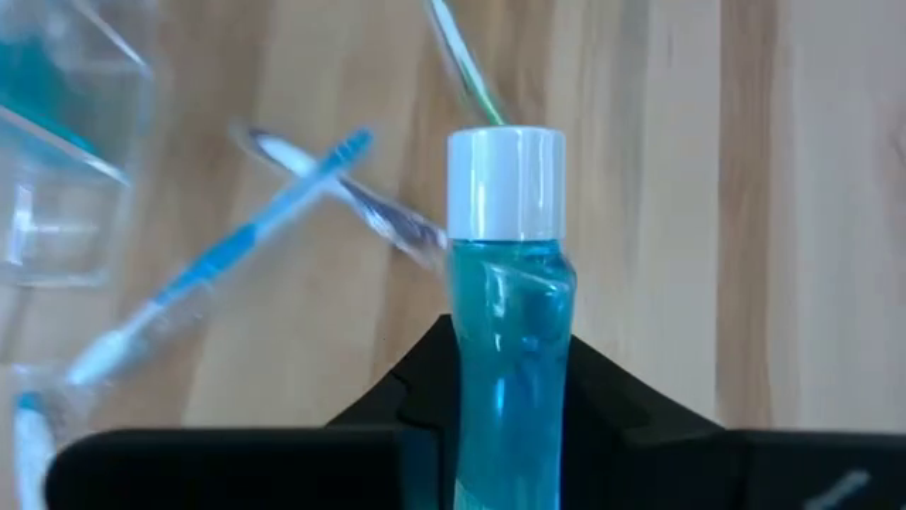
> If a horizontal line swept up the image from its bottom edge, which would it touch first, the white cap at pixel <504, 160> or the small blue bottle at pixel <511, 275>?
the small blue bottle
> If the picture were mirrored top-to-bottom, would the white cap at pixel <504, 160> then sit nearer the bottom edge than the small blue bottle at pixel <511, 275>?
yes
